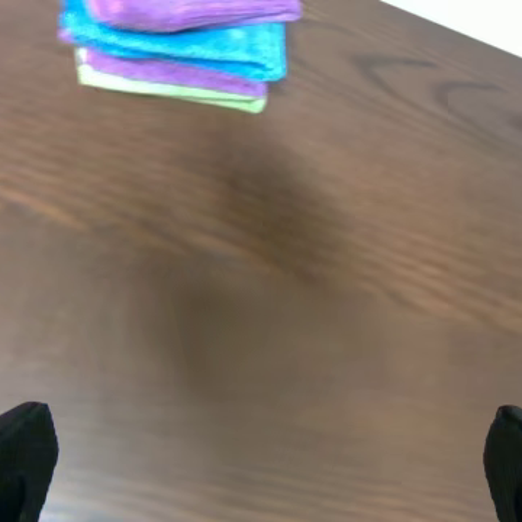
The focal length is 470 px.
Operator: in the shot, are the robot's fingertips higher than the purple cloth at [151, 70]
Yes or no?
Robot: No.
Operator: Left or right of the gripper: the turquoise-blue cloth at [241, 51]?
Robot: left
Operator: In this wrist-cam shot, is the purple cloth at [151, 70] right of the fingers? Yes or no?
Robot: No.
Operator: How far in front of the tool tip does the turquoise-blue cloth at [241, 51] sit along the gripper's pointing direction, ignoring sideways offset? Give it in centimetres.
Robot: Estimated 31.1 centimetres.
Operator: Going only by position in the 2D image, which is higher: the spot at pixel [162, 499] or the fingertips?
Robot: In the 2D image, the fingertips appear higher than the spot at pixel [162, 499].
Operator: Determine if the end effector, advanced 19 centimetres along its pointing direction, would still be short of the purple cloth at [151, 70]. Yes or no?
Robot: Yes.
